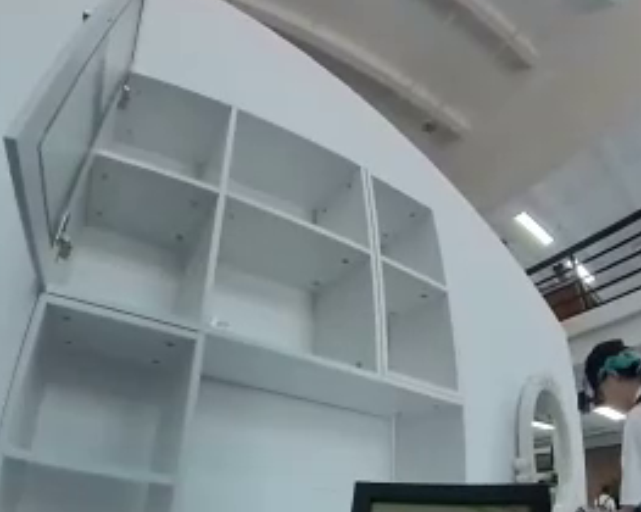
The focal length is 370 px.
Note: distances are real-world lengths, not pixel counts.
[request] Between the point at (249,386) and the point at (79,371), what's the distance?
[reply] Best guess: 41.0 cm.
[request] am i right that the point at (361,498) is further from camera than the point at (522,503)
Yes or no?
[reply] Yes.
[request] Distance of the point at (210,42) from the lens?
[reply] Depth: 155.7 cm.
[request] depth check: the point at (364,91) vs the point at (79,371), which is farther
[reply] The point at (364,91) is further away.
[request] Any idea how far the point at (522,503) is from the point at (361,498)?
[reply] About 12.8 cm apart.
[request] How far from the camera would you say the point at (249,386) is?
[reply] Maybe 84.6 cm.
[request] Tell me the distance between the camera and the point at (152,262).
[reply] It's about 85.6 cm away.
[request] Estimate how far the point at (210,42) lies from the point at (364,91) in the physical scene.
[reply] It comes to 418.4 cm.
